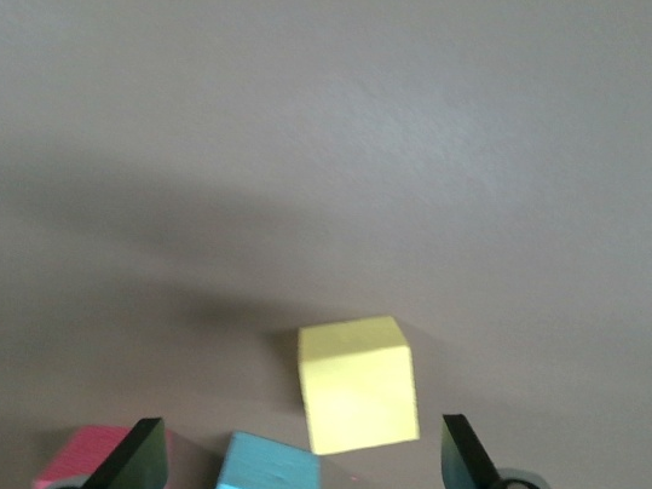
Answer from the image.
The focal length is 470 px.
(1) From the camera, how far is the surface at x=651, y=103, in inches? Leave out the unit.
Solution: 11.8
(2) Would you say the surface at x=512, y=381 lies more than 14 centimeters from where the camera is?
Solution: yep
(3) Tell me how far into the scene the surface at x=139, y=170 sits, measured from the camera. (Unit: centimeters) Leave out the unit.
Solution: 29.1
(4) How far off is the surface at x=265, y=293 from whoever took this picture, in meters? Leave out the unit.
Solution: 0.308
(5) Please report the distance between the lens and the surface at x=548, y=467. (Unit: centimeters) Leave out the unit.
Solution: 33.9
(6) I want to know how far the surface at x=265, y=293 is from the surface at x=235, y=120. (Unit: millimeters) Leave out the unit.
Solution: 111
